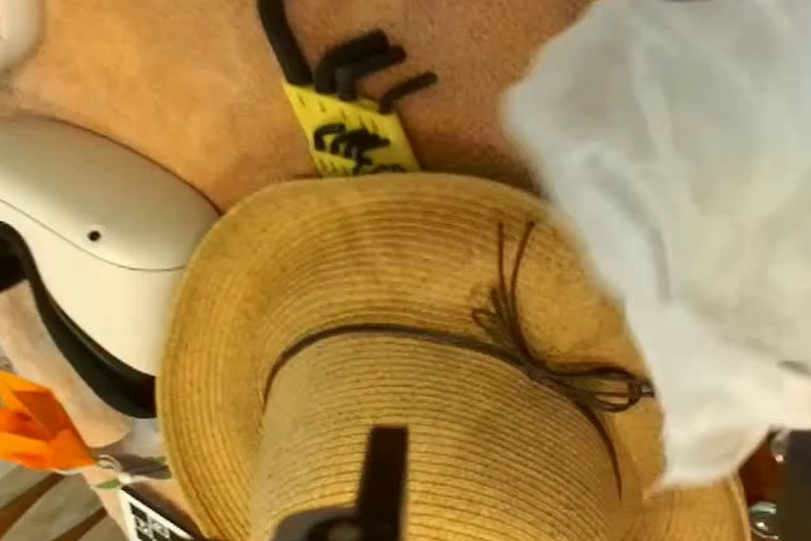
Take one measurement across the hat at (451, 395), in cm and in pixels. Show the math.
Real span ≈ 28.3 cm
Edge pixels: (174, 303), (742, 492)
Span in the image = √((742 - 174)² + (492 - 303)²) = 599 px
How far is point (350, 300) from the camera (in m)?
0.402
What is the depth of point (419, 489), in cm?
34.1
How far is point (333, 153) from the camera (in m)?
0.403
